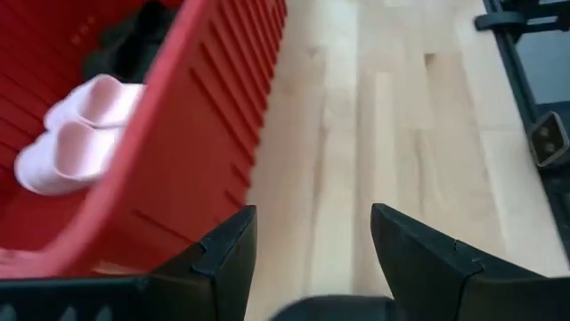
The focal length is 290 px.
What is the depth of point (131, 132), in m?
0.18
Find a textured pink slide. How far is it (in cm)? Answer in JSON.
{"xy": [62, 163], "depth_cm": 40.7}
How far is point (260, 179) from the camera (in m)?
0.37
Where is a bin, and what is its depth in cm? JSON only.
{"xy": [111, 228], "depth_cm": 15.8}
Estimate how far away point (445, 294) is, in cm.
6.3
